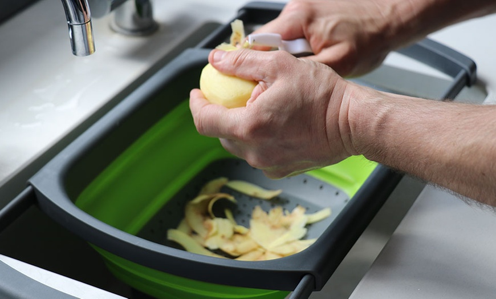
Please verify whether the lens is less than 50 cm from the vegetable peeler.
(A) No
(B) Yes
A
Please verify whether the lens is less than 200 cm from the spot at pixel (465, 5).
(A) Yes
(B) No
A
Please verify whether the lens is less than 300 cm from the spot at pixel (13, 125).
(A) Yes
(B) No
A
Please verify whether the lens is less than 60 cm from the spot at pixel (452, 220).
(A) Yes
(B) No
B
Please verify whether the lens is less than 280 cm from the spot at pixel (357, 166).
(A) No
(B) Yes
B
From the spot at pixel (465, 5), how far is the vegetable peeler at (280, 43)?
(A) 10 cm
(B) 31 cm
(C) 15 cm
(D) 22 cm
D
